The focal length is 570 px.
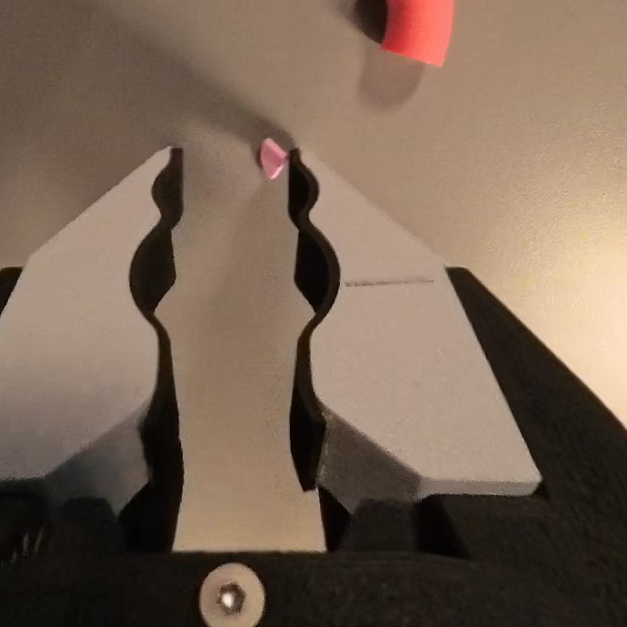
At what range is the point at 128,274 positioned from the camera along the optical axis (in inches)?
3.56

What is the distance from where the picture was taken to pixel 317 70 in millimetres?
140

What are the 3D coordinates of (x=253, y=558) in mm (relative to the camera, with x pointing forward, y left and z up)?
(58, 7, -22)

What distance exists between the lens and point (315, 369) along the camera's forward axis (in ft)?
0.264

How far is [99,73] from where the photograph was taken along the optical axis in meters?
0.132

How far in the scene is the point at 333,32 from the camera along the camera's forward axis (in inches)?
5.34

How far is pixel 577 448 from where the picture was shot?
7.6cm

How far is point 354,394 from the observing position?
7.8cm

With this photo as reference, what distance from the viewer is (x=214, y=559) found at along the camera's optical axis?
58 mm

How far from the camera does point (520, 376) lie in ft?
0.273
